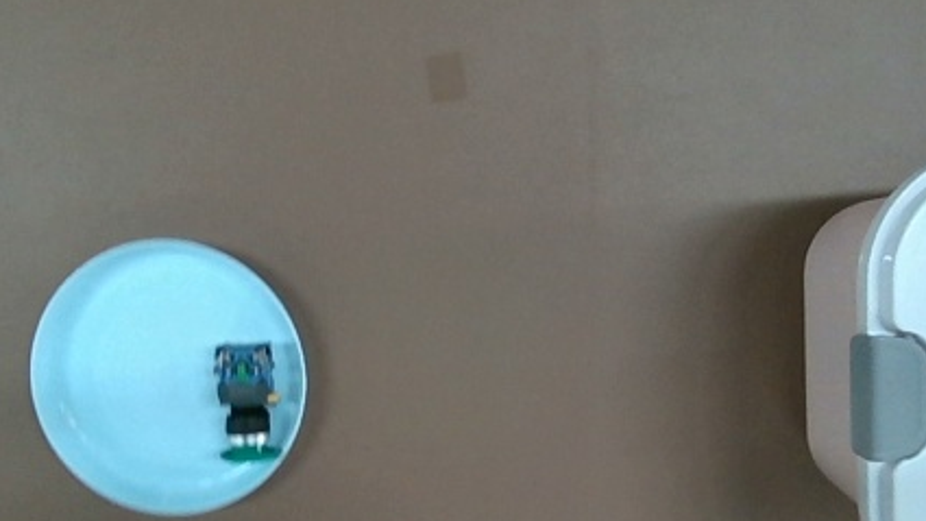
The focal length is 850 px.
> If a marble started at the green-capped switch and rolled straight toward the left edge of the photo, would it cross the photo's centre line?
No
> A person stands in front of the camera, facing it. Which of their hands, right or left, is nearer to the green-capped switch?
Right
